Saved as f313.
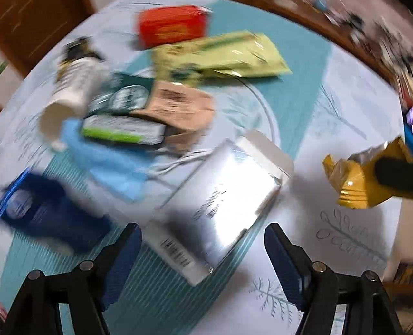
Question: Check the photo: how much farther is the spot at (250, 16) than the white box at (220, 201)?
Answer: It's 12.2 cm farther away.

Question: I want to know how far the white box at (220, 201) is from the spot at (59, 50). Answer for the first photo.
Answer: Roughly 40.3 cm in a straight line.

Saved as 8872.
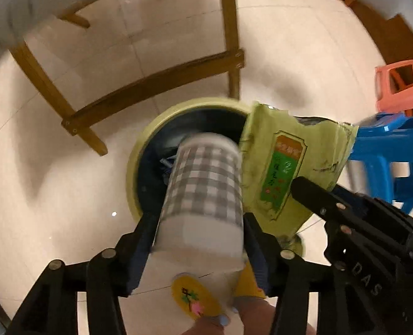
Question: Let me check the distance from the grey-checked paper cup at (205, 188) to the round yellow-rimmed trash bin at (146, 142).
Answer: Close to 15.9 cm.

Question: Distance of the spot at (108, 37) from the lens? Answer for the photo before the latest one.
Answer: Maybe 25.0 cm.

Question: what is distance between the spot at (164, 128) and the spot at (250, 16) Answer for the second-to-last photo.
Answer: Around 28.5 cm.

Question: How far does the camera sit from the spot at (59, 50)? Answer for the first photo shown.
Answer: That's 25.3 cm.

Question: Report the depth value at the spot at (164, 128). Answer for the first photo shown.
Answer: Close to 14.1 cm.

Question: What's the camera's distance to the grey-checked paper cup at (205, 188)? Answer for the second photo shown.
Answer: Close to 10.9 cm.

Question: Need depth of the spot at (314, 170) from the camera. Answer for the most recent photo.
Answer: It's about 12.2 cm away.

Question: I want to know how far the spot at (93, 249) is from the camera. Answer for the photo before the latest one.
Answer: I'd estimate 15.1 cm.

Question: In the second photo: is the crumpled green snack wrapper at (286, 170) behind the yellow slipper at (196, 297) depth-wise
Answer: no

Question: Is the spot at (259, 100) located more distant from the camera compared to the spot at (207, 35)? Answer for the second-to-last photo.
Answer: no

